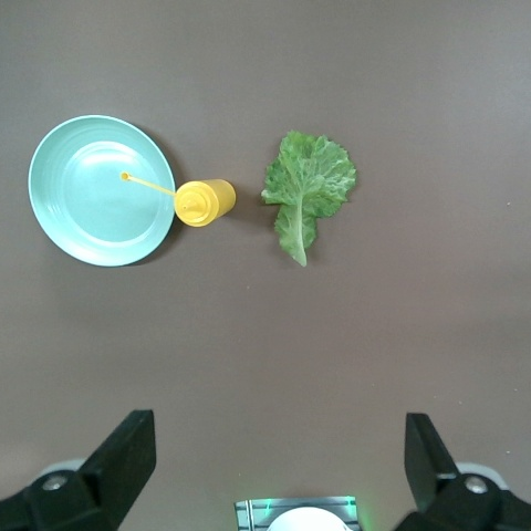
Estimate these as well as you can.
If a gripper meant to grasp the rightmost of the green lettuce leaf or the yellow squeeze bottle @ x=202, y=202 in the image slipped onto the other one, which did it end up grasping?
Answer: the yellow squeeze bottle
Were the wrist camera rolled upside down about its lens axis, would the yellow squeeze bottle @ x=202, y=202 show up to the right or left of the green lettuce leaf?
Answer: right
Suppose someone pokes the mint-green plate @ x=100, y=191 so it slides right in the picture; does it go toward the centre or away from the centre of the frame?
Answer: toward the centre
